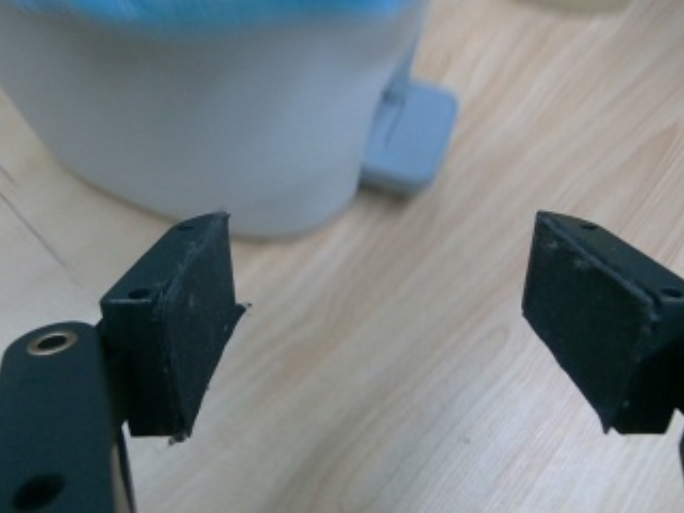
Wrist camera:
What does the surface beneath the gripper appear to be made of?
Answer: Light wood or wood-look laminate
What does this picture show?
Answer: Two black gripper fingers are open above a light wood-grain surface, with a pale grey container that has a blue pedal-like part and a bright blue top edge behind them.
depth from camera for the bin @ 219,118
Report lengths in cm. Just the number.
Answer: 15.4
